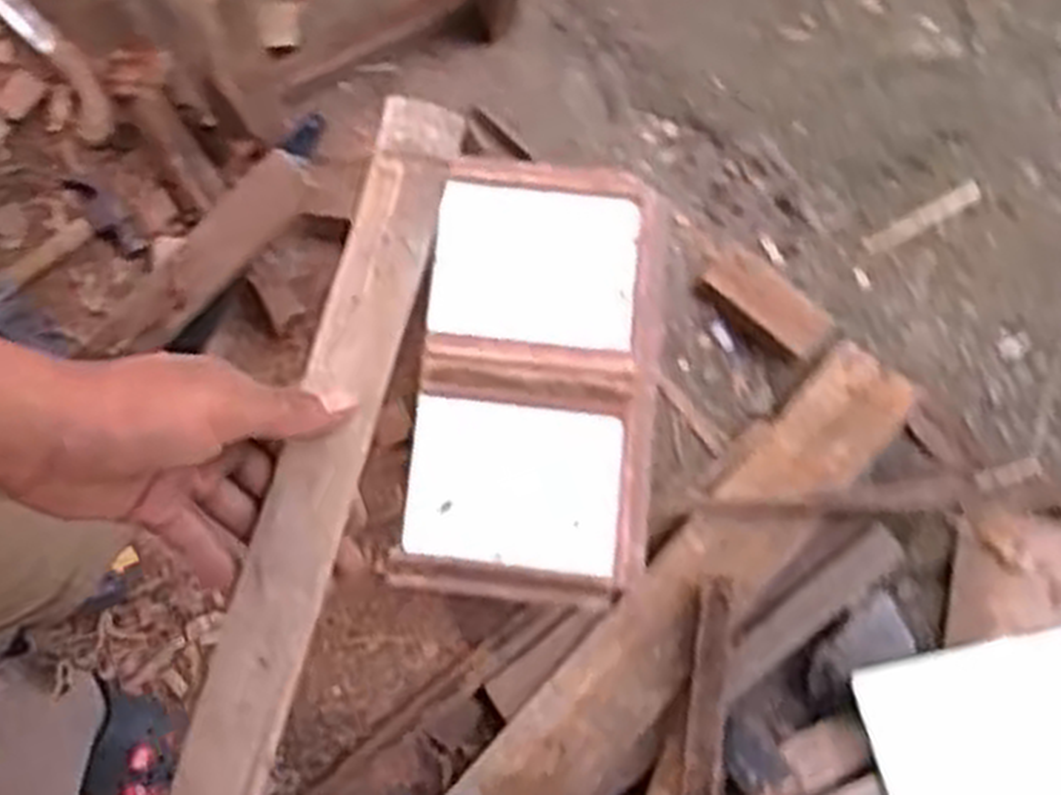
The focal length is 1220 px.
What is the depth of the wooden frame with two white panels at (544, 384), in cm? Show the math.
Opposite edges: (547, 164), (509, 598)
Actual size ~ 37.7 cm
Size in the image = sqrt((547 - 509)**2 + (598 - 164)**2) = 436 px
Depth = focal length * actual size / size in the image = 1220 * 37.7 / 436 = 105.5 cm
